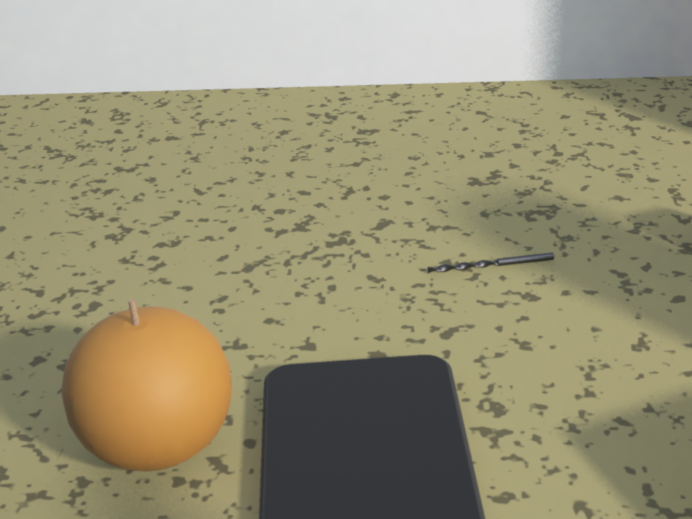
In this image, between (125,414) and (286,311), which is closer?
(125,414)

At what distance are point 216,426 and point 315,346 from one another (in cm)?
8.7

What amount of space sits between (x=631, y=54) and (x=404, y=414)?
1.321 ft

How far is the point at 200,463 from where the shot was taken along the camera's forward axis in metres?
0.397

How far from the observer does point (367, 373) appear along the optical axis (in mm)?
427

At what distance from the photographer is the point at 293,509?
14.23 inches

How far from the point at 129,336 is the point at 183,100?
0.381 m

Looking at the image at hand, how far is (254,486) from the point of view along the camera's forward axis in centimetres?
38.5

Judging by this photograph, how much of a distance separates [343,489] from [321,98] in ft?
1.297

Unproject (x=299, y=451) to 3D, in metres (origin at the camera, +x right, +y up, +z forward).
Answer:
(-0.017, -0.071, 0.388)

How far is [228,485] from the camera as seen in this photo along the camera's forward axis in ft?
1.266

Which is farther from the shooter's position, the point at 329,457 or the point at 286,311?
the point at 286,311

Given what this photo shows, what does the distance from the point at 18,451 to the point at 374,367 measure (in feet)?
0.475

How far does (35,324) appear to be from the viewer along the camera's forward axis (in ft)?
1.600

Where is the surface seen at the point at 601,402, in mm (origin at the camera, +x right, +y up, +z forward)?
(102, -57, 416)

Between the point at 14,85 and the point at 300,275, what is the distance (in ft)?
1.137

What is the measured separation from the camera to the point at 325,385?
0.422 m

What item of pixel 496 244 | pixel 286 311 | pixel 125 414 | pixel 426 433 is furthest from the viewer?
pixel 496 244

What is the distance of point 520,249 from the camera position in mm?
523

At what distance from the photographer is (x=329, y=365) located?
43.4 centimetres

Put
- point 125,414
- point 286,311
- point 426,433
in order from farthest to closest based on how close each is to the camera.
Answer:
point 286,311 > point 426,433 > point 125,414

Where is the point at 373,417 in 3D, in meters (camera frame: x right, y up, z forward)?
(0.010, -0.061, 0.402)
